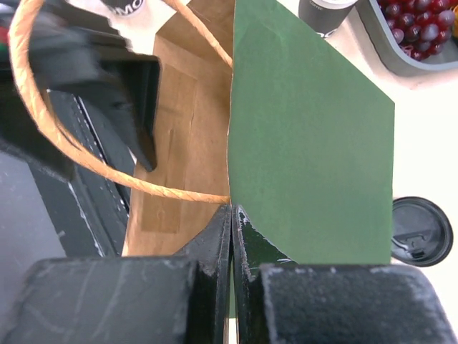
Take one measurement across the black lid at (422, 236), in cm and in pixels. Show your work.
Physical size ≈ 9.1 cm
Opposite edges: (422, 198), (422, 266)
Size in the image = 266 − 198 = 68 px
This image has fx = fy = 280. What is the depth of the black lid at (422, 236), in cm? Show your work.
Distance = focal length × physical size ÷ size in the image = 280 × 9.1 ÷ 68 = 37.5 cm
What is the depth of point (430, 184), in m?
0.410
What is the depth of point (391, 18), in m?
0.392
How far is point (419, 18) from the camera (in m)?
0.376
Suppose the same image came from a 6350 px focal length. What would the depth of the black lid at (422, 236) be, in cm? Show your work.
Distance = focal length × physical size ÷ size in the image = 6350 × 9.1 ÷ 68 = 849.8 cm
